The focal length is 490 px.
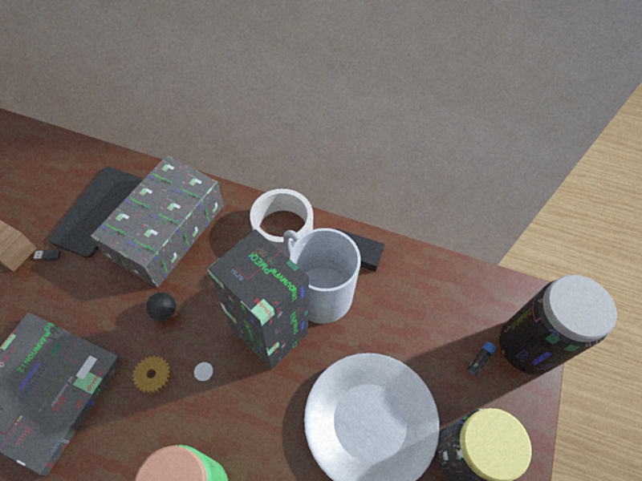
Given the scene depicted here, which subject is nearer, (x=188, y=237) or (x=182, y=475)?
(x=182, y=475)

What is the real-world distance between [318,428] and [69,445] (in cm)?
30.5

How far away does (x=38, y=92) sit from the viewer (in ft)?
4.445

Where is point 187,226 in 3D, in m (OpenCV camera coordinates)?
(-0.190, -0.020, 0.694)

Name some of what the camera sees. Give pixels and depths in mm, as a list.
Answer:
- box [262,297]: 494 mm
- battery [481,359]: 649 mm
- jar [484,447]: 504 mm

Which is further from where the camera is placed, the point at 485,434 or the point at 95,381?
the point at 95,381

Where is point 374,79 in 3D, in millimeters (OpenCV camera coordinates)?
(100, -301, 913)

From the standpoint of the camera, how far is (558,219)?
1791 mm

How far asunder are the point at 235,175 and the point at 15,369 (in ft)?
2.745

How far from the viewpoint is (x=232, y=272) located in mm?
506

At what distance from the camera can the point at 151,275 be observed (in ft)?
2.188

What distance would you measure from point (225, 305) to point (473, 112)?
597 mm

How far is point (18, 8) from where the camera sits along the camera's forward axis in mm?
1089

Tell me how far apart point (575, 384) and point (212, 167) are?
1.272 metres

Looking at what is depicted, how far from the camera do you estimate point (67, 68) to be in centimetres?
121.5

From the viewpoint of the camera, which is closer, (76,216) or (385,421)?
(385,421)

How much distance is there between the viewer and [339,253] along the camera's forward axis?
0.666 metres

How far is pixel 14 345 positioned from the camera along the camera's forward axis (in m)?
0.633
